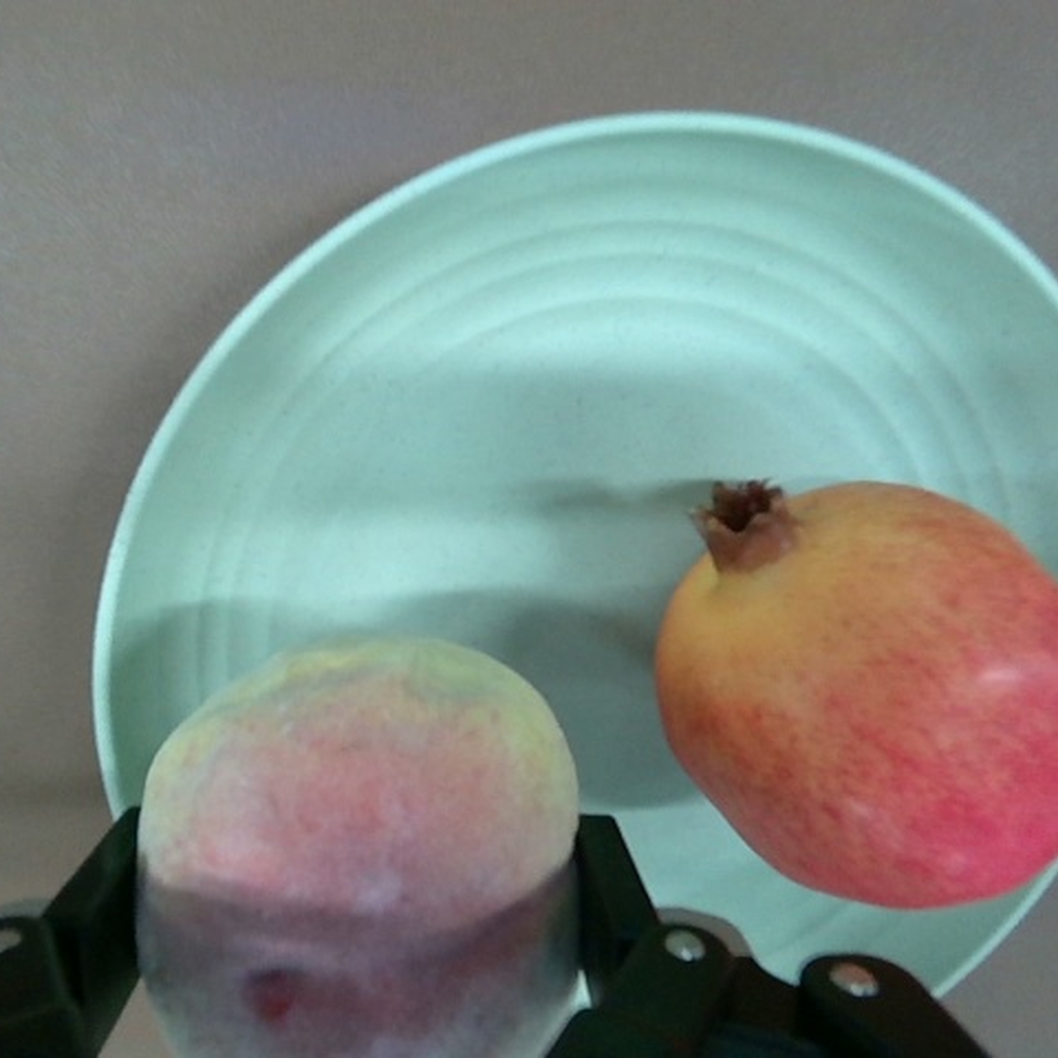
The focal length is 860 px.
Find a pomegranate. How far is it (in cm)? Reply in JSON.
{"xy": [884, 688], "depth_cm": 13.5}
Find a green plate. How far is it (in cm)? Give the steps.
Pixel: (459, 430)
Opposite edges: (581, 774), (746, 118)
Size in pixels = √((746 − 581)² + (774 − 118)²) = 676 px
Real size ≈ 14.6 cm
Depth = focal length × real size / size in pixels = 860 × 14.6 / 676 = 18.6 cm
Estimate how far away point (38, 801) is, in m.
0.20
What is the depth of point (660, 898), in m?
0.22
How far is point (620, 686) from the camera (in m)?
0.20
